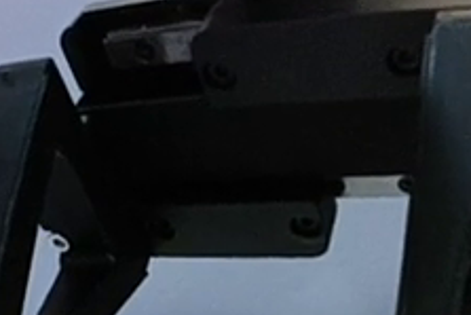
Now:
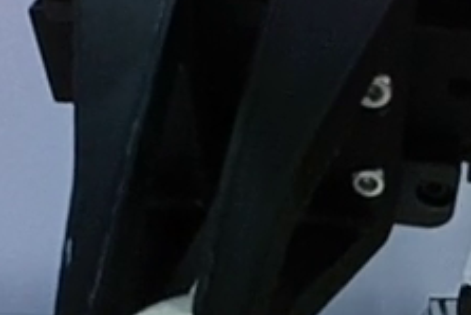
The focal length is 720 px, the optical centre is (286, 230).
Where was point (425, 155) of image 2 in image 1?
moved
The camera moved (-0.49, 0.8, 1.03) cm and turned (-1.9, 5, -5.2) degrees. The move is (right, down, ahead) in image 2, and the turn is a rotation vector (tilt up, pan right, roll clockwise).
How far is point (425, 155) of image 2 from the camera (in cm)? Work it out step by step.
In image 1: it moved, so can't triangulate
Depth by eye ≈ 13.7 cm
